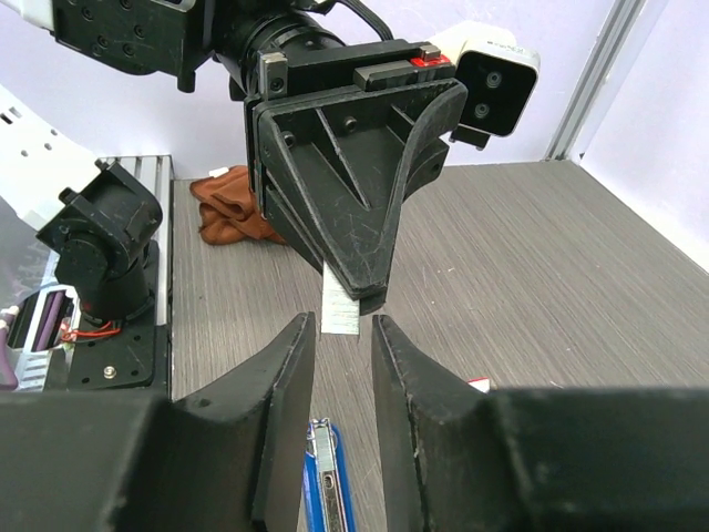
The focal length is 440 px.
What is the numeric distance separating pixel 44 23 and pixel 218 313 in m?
0.29

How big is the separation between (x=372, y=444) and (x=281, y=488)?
1.065 feet

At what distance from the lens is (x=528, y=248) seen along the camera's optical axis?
602 mm

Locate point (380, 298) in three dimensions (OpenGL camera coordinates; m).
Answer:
(0.011, -0.010, -0.153)

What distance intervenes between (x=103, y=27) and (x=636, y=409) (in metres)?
0.28

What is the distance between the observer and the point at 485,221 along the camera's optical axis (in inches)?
25.17

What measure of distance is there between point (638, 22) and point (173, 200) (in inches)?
30.03

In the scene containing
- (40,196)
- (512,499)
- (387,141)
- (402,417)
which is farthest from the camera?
(40,196)

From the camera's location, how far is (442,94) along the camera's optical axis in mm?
197

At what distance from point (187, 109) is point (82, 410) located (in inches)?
26.75

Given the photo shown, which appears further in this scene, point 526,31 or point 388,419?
point 526,31

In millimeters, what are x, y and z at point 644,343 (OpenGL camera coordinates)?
(340, -83, -495)

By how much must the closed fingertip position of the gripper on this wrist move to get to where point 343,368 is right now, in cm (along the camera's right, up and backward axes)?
(-0.2, -7.8, -28.0)

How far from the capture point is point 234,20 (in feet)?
0.78

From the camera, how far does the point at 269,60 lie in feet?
0.55

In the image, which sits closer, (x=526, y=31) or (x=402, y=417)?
(x=402, y=417)

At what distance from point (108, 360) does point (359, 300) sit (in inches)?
13.45

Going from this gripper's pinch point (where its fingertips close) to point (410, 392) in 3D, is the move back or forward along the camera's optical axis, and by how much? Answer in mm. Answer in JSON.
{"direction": "back", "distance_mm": 70}

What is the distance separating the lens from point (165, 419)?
3.5 cm

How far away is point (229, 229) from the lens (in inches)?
21.37

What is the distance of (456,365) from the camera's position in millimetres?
446

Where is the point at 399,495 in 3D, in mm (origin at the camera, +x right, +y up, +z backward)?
(8, -35, -68)

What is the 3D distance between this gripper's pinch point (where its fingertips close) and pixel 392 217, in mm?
43

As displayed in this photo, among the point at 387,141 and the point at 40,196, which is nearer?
the point at 387,141

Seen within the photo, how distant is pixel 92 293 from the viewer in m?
0.39

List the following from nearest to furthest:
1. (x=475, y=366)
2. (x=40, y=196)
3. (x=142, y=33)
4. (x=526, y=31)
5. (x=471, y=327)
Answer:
(x=142, y=33) → (x=40, y=196) → (x=475, y=366) → (x=471, y=327) → (x=526, y=31)

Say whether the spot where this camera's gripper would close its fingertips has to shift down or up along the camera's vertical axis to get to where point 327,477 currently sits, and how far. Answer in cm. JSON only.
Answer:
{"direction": "down", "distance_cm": 13.6}
